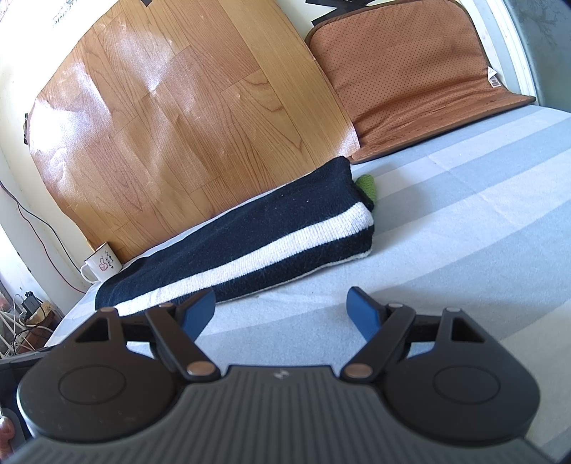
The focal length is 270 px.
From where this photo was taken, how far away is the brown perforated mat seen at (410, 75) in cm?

approx. 34.7 cm

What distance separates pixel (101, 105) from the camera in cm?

approx. 41.2 cm

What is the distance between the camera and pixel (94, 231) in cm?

approx. 58.1 cm

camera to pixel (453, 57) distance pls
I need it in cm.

approx. 31.5 cm

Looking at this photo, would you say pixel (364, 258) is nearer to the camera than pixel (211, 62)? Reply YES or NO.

YES

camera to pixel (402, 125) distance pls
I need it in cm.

approx. 39.3 cm

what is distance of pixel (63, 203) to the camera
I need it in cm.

approx. 54.2 cm

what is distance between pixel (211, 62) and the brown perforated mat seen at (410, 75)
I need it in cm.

approx. 34.7 cm

